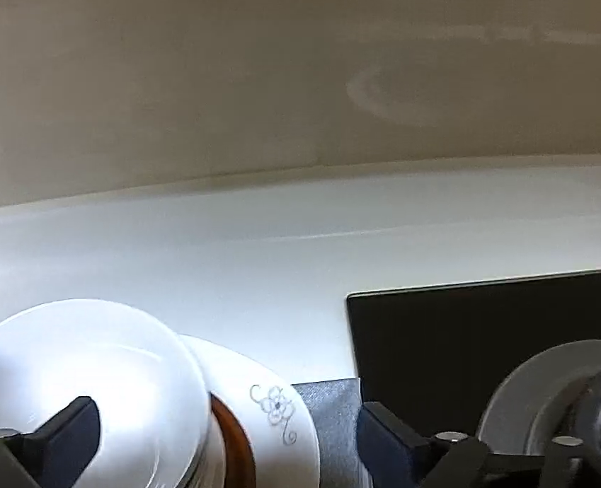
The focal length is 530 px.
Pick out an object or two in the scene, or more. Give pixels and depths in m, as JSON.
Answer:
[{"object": "wide white plate", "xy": [284, 433], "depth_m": 0.257}, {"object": "brown dish", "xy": [238, 469], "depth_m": 0.243}]

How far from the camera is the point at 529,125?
1.302ft

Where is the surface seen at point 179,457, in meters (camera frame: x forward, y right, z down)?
(0.173, -0.042, 0.076)

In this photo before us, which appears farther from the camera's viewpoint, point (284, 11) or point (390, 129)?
point (390, 129)

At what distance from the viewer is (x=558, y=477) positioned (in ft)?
0.25

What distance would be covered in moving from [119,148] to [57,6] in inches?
4.80

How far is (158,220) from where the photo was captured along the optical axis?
0.41m

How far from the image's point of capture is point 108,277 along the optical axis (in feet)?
1.34

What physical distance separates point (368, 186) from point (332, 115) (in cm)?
6.2

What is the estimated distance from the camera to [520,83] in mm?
374

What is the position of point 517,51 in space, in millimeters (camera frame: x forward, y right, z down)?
(358, 166, -146)

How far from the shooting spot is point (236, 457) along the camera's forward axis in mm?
247

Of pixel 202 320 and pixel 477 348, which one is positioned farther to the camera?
pixel 202 320

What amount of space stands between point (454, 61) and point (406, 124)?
6.2 centimetres

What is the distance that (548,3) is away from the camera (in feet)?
1.09

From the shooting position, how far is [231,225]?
41.9 cm

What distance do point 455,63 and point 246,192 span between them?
0.616 ft

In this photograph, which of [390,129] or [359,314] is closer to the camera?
[359,314]
